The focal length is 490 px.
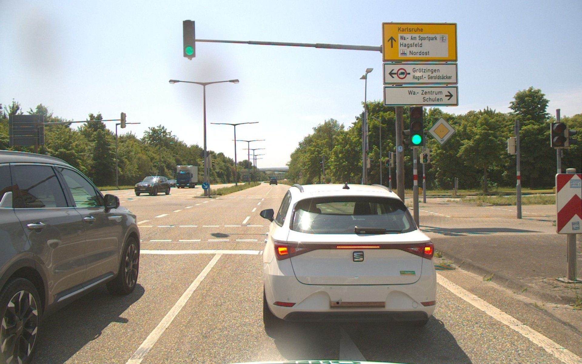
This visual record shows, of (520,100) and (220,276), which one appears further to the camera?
(520,100)

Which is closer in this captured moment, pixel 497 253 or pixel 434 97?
pixel 497 253

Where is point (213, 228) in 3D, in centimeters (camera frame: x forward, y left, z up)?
(1506, 253, -145)

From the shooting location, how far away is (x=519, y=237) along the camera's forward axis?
37.6 ft

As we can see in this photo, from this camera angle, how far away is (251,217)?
1927 centimetres

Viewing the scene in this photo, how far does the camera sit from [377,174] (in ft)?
196

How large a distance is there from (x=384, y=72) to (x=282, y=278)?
13.2 m

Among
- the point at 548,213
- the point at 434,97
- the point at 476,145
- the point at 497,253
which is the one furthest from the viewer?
the point at 476,145

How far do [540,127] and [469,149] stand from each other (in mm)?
12992

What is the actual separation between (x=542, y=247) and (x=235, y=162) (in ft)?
201

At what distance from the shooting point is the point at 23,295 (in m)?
3.81

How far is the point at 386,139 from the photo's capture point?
5951 centimetres

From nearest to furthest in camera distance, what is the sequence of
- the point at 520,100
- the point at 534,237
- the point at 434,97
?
1. the point at 534,237
2. the point at 434,97
3. the point at 520,100

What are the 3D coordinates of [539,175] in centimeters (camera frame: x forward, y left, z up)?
(5884, -2924, 43)

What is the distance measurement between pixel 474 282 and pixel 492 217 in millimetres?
12003

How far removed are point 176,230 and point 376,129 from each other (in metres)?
48.4

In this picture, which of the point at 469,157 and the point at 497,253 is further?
the point at 469,157

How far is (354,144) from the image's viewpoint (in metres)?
65.1

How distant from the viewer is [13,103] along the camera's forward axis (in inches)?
2625

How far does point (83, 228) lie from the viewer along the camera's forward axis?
473 centimetres

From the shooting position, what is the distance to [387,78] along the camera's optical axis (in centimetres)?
1644

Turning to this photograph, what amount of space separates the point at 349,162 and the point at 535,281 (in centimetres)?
5749

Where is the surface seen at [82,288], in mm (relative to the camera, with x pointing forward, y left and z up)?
(4986, 2169, -1064)
